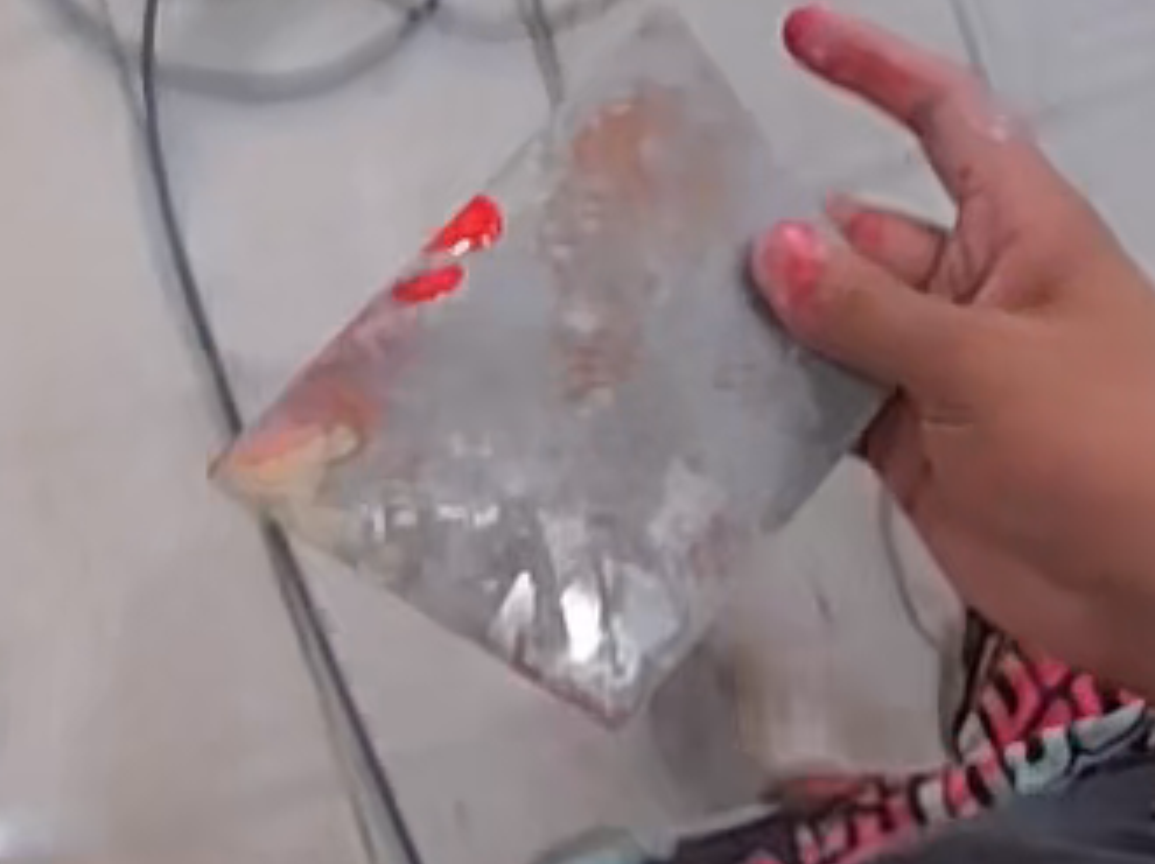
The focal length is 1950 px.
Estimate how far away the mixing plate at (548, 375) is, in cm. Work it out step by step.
Opposite edges: (722, 72), (280, 531)
True size ≈ 13.7 cm
Size in pixels = √((722 − 280)² + (531 − 72)²) = 637 px
Depth = focal length × true size / size in pixels = 1950 × 13.7 / 637 = 41.9 cm
